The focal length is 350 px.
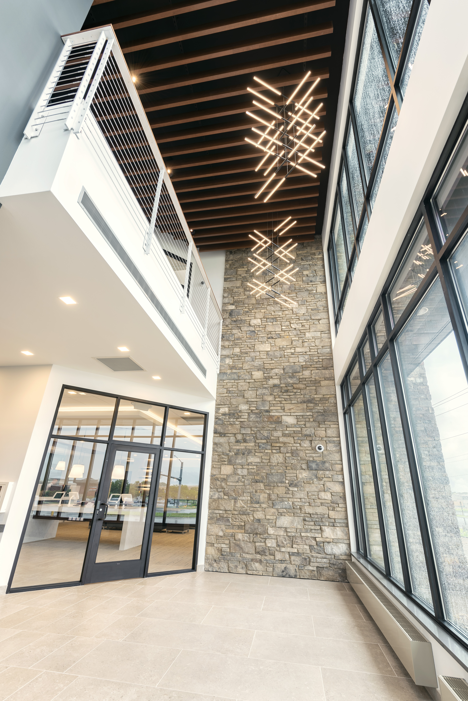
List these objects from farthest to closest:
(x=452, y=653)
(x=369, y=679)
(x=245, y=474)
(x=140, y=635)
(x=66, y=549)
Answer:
(x=245, y=474), (x=66, y=549), (x=140, y=635), (x=369, y=679), (x=452, y=653)

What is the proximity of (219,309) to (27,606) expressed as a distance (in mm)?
6661

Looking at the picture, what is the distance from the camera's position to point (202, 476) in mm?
7488

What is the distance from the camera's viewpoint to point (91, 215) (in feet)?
10.2

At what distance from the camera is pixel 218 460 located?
25.1 feet

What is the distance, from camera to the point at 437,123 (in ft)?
7.48

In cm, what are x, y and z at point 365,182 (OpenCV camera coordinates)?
(178, -228, 476)

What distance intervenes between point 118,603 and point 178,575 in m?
1.97

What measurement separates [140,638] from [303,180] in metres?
8.26

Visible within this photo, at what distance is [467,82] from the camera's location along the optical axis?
2.01 m

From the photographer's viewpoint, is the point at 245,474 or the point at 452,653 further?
the point at 245,474

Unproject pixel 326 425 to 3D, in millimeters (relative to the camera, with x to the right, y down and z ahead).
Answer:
(1980, 1604, 7512)

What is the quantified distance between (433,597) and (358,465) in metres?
3.56

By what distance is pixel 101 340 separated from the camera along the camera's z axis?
203 inches

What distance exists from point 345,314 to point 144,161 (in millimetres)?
4764

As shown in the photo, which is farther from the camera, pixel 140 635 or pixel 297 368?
pixel 297 368

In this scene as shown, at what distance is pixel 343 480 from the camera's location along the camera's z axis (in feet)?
23.1

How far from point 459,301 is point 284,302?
6509mm

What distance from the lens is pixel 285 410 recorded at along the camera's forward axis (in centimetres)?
780

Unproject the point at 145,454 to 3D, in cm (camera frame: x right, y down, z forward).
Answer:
(-170, 199, 671)

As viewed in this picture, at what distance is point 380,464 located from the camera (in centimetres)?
464

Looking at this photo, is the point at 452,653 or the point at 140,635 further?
the point at 140,635

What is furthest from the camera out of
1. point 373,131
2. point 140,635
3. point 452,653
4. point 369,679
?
point 373,131
